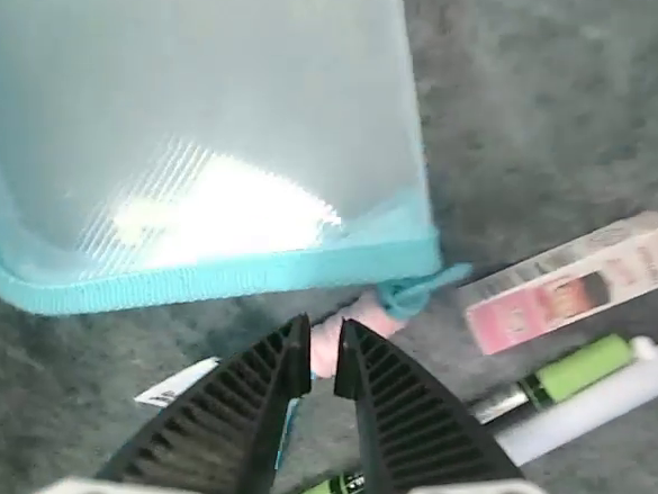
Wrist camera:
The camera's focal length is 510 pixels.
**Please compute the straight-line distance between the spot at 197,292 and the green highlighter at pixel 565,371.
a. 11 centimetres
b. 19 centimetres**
a.

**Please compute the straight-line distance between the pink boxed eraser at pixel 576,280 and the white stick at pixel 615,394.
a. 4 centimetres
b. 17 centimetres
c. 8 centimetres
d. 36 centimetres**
a.

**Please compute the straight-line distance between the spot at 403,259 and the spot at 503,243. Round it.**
3 centimetres

